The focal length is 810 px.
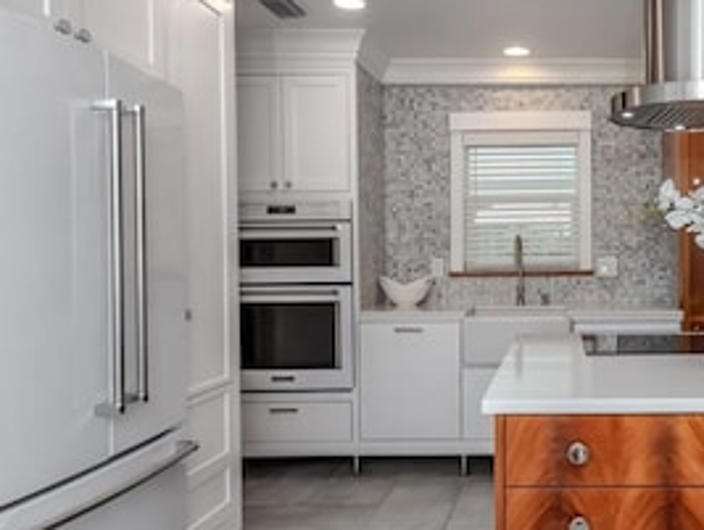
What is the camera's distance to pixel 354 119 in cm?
457

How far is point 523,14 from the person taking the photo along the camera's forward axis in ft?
13.3

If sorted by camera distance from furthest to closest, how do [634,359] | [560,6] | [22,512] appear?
[560,6]
[634,359]
[22,512]

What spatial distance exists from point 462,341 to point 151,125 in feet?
8.09

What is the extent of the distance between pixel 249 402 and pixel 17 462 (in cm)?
273

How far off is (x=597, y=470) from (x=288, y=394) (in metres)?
3.05

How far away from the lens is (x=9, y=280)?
188cm

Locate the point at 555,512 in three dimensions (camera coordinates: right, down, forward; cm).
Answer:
(44, 53, 167)

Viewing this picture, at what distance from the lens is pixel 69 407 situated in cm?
204

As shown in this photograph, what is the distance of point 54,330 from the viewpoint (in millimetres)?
1994

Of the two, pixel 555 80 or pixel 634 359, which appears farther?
pixel 555 80

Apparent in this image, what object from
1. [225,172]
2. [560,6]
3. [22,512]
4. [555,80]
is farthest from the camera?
[555,80]

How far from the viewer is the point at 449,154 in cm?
520

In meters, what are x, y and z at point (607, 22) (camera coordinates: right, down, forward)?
(1.32, -1.24, 4.05)

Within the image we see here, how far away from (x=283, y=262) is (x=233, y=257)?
1.19 m

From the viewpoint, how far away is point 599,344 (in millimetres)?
2637

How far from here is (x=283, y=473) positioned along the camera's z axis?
476 cm

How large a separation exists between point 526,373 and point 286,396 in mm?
2682

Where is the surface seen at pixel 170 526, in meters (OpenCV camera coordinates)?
(-0.52, 0.78, 2.55)

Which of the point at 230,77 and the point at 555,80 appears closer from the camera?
the point at 230,77

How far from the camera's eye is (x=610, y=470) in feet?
5.40

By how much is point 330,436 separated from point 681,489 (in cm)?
308

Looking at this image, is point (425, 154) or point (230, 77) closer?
point (230, 77)
